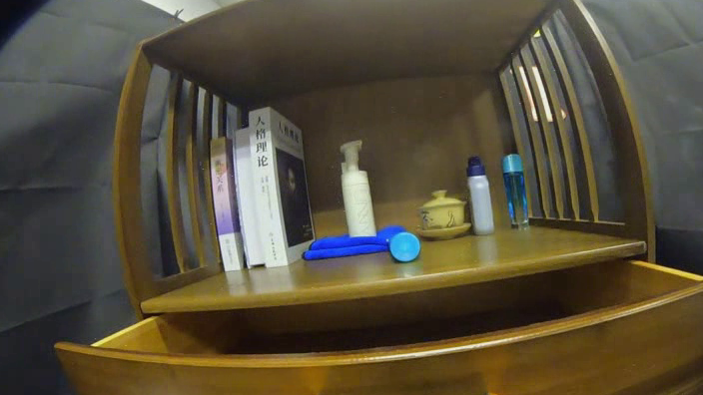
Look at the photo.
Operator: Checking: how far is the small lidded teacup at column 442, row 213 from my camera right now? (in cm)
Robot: It's roughly 48.0 centimeters from the lens.
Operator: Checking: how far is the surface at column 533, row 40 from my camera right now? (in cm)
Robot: It's roughly 40.7 centimeters from the lens.
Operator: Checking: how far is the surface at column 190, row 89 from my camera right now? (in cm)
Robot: It's roughly 47.2 centimeters from the lens.
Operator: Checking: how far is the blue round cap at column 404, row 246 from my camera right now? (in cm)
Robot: It's roughly 33.8 centimeters from the lens.
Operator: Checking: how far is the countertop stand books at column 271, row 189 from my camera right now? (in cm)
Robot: It's roughly 46.1 centimeters from the lens.
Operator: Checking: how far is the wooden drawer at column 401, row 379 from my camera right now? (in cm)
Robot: It's roughly 11.8 centimeters from the lens.
